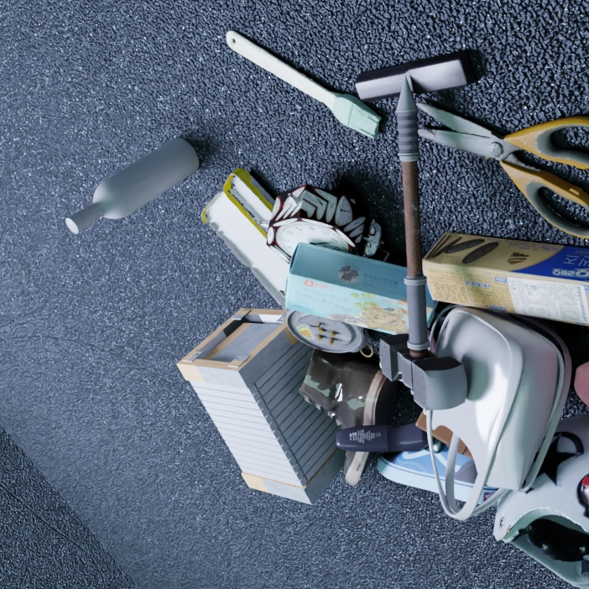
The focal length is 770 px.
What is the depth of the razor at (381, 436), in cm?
101.3
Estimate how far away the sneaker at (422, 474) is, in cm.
106.7
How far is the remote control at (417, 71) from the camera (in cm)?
75.7
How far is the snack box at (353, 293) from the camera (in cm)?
90.4
